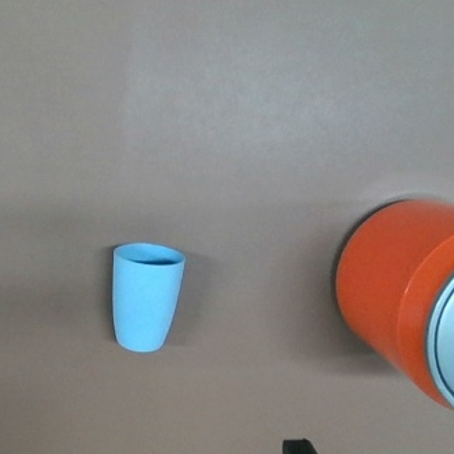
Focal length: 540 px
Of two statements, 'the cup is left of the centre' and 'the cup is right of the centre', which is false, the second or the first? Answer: the second
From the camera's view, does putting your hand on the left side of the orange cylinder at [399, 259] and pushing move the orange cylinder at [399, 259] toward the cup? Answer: no
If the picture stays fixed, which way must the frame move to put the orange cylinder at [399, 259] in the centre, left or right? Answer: right
